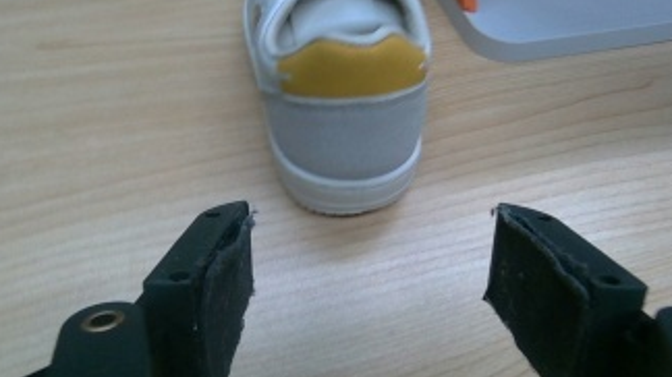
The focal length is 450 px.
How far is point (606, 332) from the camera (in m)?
0.069
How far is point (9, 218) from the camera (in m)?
0.177
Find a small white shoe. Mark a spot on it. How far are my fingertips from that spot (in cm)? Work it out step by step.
Where the fingertips would meet: at (368, 239), depth ≈ 11.4 cm
Small white shoe: at (337, 36), depth ≈ 13.1 cm
Ahead = object depth - fingertip depth = 13.1 - 11.4 = 1.7 cm
Right of the fingertips ≈ -0.8 cm
Down from the fingertips ≈ -5.8 cm
Straight-line distance = √(ahead² + right² + down²) = √(1.7² + (-0.8)² + (-5.8)²) = 6.1 cm
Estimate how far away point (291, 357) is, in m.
0.152
